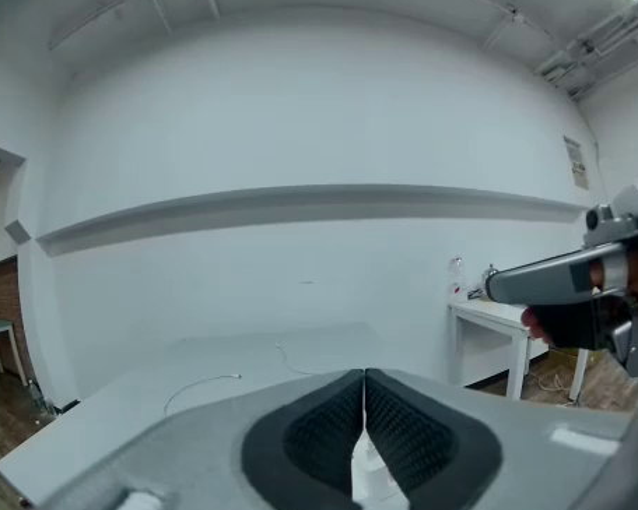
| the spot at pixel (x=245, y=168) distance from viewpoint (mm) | 1100 |
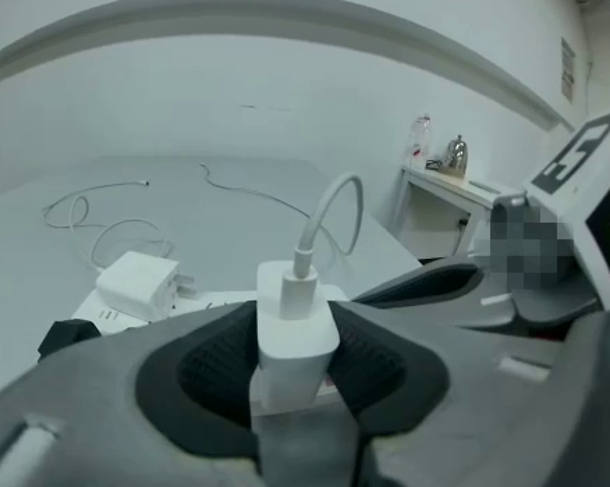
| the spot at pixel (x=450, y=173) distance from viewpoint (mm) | 1034 |
